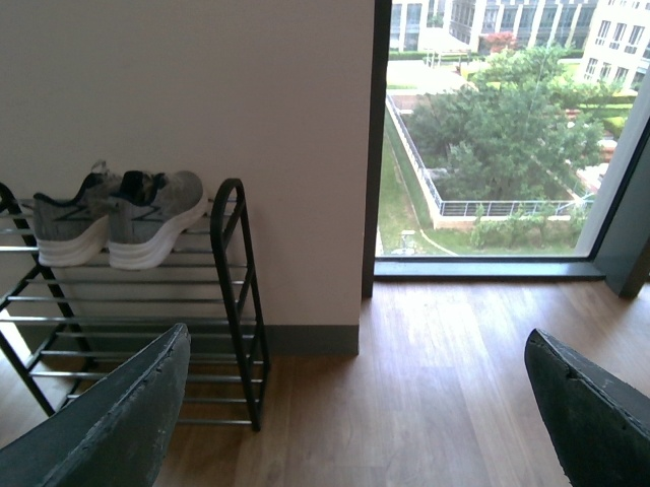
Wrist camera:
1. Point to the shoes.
[71, 222]
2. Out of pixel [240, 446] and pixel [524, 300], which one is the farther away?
Pixel [524, 300].
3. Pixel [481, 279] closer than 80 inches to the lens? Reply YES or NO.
YES.
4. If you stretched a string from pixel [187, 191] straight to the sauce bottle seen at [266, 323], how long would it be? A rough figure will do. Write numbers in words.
No sauce bottle in this image.
